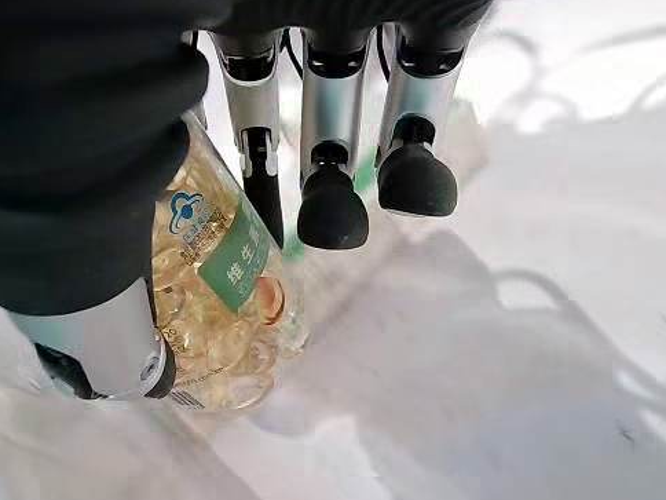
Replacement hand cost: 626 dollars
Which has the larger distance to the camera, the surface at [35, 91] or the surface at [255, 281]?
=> The surface at [255, 281].
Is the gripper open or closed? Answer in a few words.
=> Partly closed, around a bottle
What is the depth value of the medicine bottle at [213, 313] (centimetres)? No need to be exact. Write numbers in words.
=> Ten centimetres.
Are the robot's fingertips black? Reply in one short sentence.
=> Yes, the robot's fingertips are black.
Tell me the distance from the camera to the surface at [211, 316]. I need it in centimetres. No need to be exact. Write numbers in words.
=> Ten centimetres.
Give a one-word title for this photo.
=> Grasp
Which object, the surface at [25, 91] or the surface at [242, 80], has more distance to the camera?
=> The surface at [242, 80].
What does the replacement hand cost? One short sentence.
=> The replacement hand costs 626 dollars.
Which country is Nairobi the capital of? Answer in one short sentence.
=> Nairobi is the capital of Kenya.
